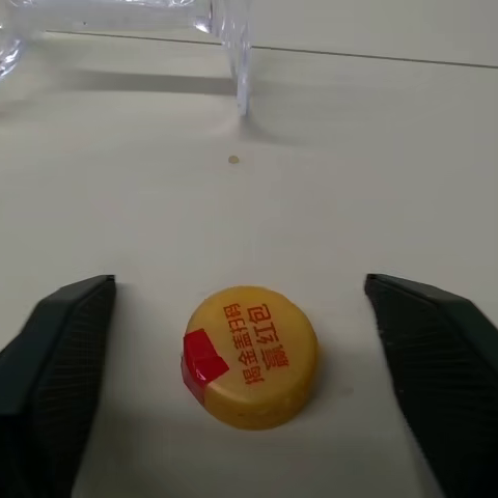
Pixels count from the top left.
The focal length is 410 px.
How wide should I open the fingers to get around the yellow-orange cap at x=252, y=356?
(A) 1.5 centimeters (B) 2.9 centimeters
-> B
Guess how far the yellow-orange cap at x=252, y=356 is from the lens.
(A) 8.7 centimeters (B) 4.3 centimeters
-> A
